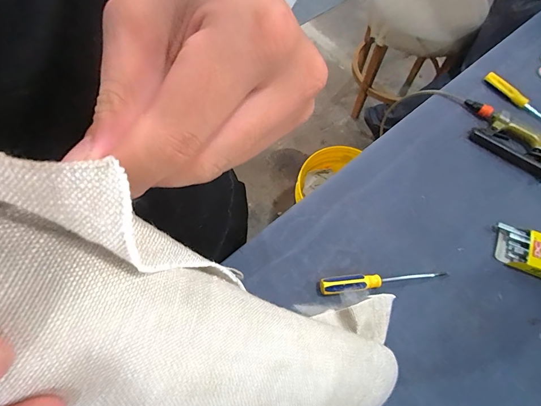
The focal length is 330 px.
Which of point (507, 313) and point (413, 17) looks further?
point (413, 17)

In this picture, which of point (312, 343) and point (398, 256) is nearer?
point (312, 343)

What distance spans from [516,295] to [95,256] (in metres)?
0.732

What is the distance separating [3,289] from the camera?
3.62 inches

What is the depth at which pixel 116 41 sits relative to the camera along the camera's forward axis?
0.122m

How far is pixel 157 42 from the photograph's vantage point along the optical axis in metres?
0.125

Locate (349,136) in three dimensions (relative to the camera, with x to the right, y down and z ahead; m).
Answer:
(0.390, -0.330, 1.631)

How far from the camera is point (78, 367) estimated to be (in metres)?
0.102

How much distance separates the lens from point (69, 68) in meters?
0.189

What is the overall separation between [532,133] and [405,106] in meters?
0.745

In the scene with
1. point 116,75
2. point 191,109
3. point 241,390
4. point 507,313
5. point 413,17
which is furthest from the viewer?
point 413,17

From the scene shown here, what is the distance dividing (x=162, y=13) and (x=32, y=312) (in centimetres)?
10.8

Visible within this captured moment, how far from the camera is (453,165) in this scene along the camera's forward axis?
72.6cm

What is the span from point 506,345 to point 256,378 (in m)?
0.629

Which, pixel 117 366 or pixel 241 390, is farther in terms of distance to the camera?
pixel 241 390

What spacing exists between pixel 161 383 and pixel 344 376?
0.413ft

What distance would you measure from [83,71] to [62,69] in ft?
0.035

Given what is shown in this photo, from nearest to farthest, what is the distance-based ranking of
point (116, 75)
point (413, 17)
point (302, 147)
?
point (116, 75), point (413, 17), point (302, 147)

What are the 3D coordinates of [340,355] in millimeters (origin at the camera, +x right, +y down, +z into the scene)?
(44, 94, 204)

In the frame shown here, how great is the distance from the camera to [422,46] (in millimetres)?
1207

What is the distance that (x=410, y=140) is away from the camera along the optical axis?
764 mm

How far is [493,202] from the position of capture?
2.233ft

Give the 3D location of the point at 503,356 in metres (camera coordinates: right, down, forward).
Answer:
(0.410, 0.271, 0.575)
